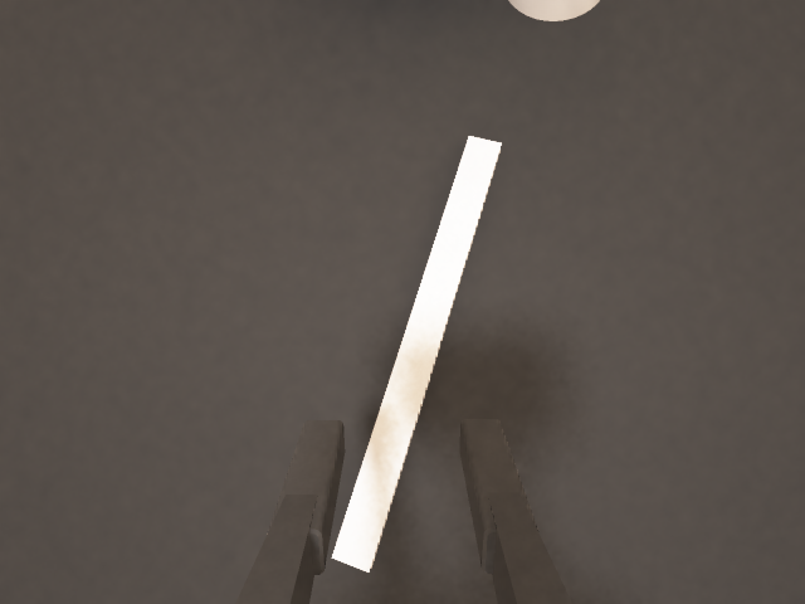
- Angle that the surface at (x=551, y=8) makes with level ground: 90°
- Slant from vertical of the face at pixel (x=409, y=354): 90°
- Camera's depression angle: 75°
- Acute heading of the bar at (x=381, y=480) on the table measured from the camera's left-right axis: 72°
